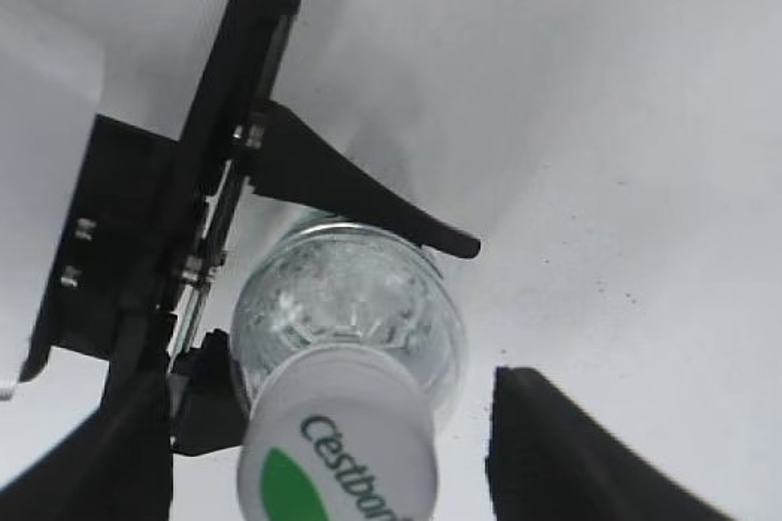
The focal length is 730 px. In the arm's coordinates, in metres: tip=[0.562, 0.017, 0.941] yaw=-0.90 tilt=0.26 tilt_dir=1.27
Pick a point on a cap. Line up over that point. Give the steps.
Cap: at (338, 481)
Where the gripper would land: (332, 428)
Gap right in the picture ~ 0.001 m
Gap up in the picture ~ -0.006 m
Picture right, in the arm's axes = (cos(yaw), sin(yaw)) = (cos(-0.90), sin(-0.90)) = (0.622, -0.783)
Picture up, in the arm's axes = (-sin(yaw), cos(yaw)) = (0.783, 0.622)
Move = gap right * picture right + gap up * picture up = 0.001 * (0.622, -0.783) + (-0.006) * (0.783, 0.622) = (-0.004, -0.005) m
Goal = tip + move = (0.562, 0.017) + (-0.004, -0.005) = (0.558, 0.012) m
Distance to move = sqrt((-0.004)**2 + (-0.005)**2) = 0.006 m
Lined up before the move (within 0.02 m)? 0.006 < 0.02, so yes
